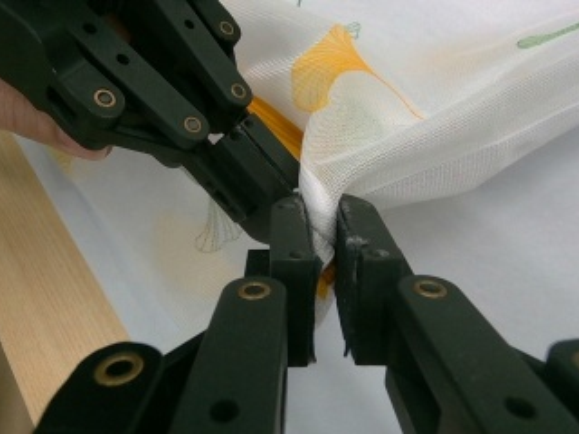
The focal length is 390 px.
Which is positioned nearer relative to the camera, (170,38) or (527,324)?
(170,38)

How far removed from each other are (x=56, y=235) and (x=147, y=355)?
0.21 meters

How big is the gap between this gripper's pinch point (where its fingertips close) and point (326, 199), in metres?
0.02

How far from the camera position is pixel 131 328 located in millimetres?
182

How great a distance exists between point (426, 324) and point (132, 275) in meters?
0.16

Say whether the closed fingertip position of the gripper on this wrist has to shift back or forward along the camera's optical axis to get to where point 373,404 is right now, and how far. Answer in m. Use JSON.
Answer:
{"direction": "forward", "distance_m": 0.031}

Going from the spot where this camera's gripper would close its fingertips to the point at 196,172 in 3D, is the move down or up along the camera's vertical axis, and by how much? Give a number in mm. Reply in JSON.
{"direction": "up", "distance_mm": 20}

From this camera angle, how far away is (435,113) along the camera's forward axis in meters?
0.12

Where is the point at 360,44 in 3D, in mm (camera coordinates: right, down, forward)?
(38, -92, 209)

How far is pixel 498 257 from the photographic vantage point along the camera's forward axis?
0.15m

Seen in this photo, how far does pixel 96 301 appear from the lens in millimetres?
210

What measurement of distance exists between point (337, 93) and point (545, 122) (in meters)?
0.08

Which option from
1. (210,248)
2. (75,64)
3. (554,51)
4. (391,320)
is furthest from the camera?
(210,248)

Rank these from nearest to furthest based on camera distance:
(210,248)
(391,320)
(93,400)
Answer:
(93,400)
(391,320)
(210,248)

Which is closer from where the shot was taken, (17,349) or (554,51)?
(554,51)

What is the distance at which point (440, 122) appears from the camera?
117 mm

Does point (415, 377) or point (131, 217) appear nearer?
point (415, 377)

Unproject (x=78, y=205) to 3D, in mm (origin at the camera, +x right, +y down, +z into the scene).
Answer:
(-116, -7, 218)

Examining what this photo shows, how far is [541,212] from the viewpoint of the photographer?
0.15 m

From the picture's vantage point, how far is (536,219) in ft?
0.50

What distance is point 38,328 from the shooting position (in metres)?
0.21

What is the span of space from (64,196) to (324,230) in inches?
7.33

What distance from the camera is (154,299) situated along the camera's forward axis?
184 millimetres

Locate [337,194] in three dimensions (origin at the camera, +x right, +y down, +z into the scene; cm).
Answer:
(1.3, -0.6, 10.4)

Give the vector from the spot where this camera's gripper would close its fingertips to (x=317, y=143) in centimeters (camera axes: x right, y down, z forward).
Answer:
(-0.3, -2.8, 0.1)

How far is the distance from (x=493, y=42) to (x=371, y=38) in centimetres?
6.0
